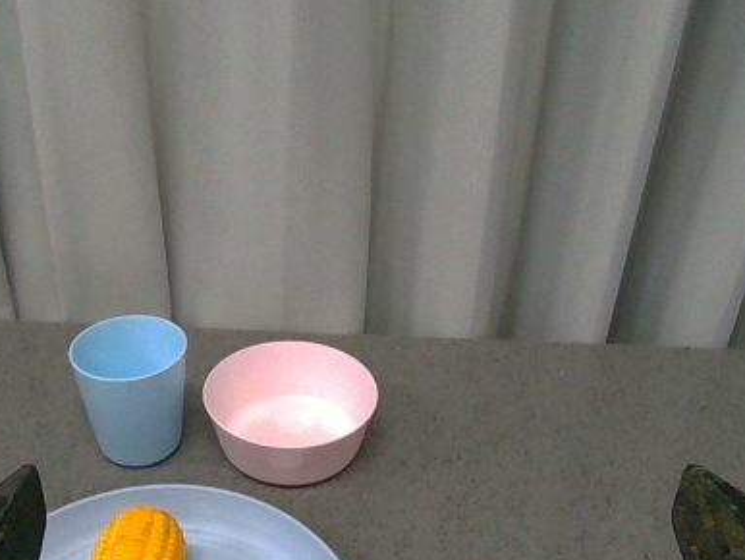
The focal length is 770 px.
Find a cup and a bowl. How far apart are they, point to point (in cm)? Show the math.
Cup: at (128, 360), depth ≈ 55.1 cm
Bowl: at (290, 404), depth ≈ 58.2 cm
Gap in the image plane ≈ 12.2 cm
Depth gap = 58.2 − 55.1 = 3.1 cm
Straight-line distance = √(gap in the image plane² + depth gap²) = √(12.2² + 3.1²) = 12.6 cm
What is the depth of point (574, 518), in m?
0.488
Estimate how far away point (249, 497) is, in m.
0.509
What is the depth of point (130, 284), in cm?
67.1
